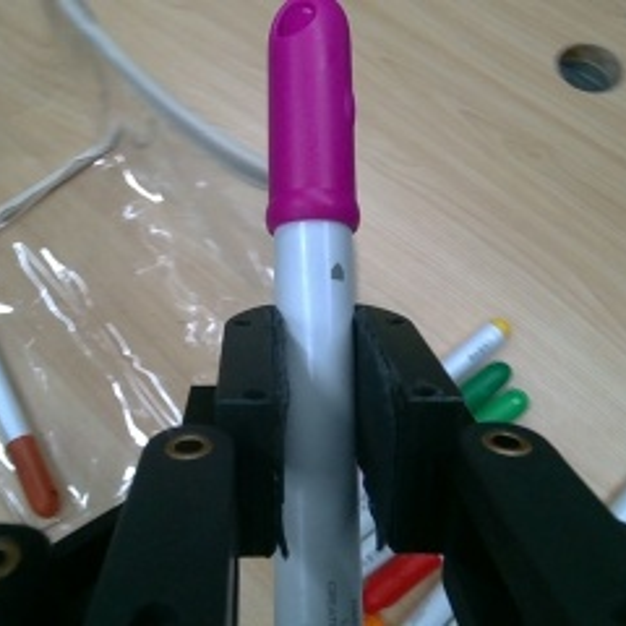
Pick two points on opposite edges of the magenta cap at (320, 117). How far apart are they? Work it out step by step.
Real size ~ 1.8 cm
Endpoints: (269, 117), (353, 117)
Size in the image = 353 - 269 = 84 px
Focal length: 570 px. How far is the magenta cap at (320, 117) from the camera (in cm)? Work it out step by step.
Depth = focal length * real size / size in the image = 570 * 1.8 / 84 = 12.2 cm
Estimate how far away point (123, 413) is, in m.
0.337
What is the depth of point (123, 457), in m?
0.327
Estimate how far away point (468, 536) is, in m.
0.070
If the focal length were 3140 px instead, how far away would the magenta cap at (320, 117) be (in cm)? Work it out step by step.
Depth = focal length * real size / size in the image = 3140 * 1.8 / 84 = 67.3 cm
